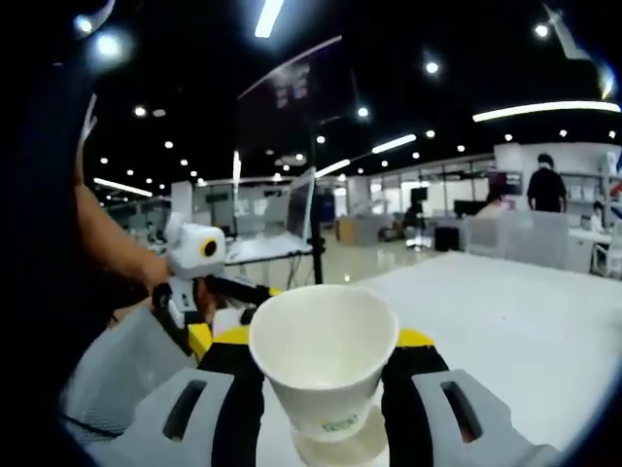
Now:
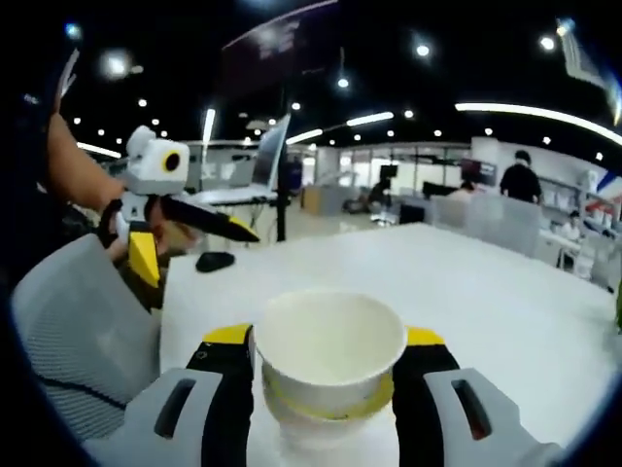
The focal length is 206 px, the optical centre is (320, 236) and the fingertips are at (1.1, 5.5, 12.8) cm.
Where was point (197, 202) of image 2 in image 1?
[237, 267]
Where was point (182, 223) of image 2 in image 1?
[226, 295]
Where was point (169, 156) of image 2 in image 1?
[207, 243]
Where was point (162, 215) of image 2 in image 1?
[207, 290]
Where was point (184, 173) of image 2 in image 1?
[222, 254]
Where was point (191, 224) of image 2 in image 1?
[235, 297]
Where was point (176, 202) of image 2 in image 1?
[218, 279]
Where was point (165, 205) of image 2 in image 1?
[209, 283]
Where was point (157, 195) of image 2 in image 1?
[201, 277]
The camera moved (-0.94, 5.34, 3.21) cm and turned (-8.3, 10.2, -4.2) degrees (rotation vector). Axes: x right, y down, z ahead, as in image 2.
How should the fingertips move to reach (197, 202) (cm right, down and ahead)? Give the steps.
In image 1: (237, 267)
Lens distortion: too large to triangulate
Depth ≈ 22.9 cm
Right of the camera ≈ -15.8 cm
Down from the camera ≈ -4.3 cm
Offset = (right, down, depth) - fingertips = (-15.8, -4.3, 22.9) - (1.1, 5.5, 12.8) = (-16.9, -9.8, 10.1) cm
Would the fingertips close on that exact spot? no
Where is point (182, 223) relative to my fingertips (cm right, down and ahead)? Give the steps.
In image 1: (226, 295)
Lens distortion: too large to triangulate
Depth ≈ 21.4 cm
Right of the camera ≈ -17.2 cm
Down from the camera ≈ -1.6 cm
Offset = (right, down, depth) - fingertips = (-17.2, -1.6, 21.4) - (1.1, 5.5, 12.8) = (-18.3, -7.1, 8.6) cm
Would the fingertips close on that exact spot? no
